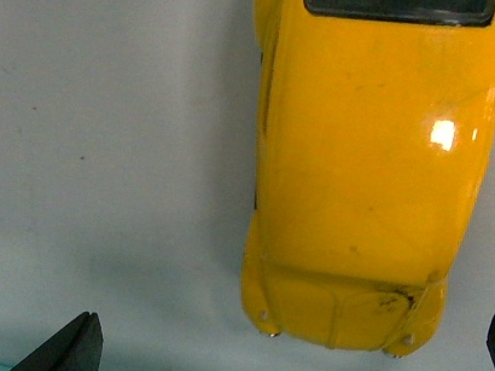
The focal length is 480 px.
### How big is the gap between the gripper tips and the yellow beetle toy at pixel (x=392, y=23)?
It measures 6.0 cm.

